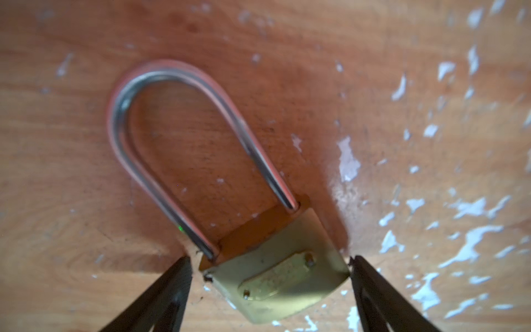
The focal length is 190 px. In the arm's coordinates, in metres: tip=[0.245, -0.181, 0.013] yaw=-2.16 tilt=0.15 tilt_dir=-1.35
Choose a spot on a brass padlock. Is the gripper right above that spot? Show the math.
Brass padlock: at (277, 277)
Going straight down, the gripper lands at: (268, 267)
Gap right in the image ≈ 0.003 m
Gap up in the image ≈ 0.010 m, after correcting for the viewing angle (in raw pixels, the point is below the landing spot)
Image right, in the arm's axes = (cos(yaw), sin(yaw)) = (cos(-2.16), sin(-2.16)) = (-0.556, -0.831)
Image up, in the arm's axes = (-sin(yaw), cos(yaw)) = (0.831, -0.556)
Move = gap right × image right + gap up × image up = 0.003 × (-0.556, -0.831) + 0.010 × (0.831, -0.556) = (0.007, -0.008) m
Target = tip + move = (0.245, -0.181) + (0.007, -0.008) = (0.252, -0.189) m
Length of the move = √(0.007² + (-0.008)²) = 0.011 m
Lined up (within 0.02 m)? 0.011 < 0.02, so yes
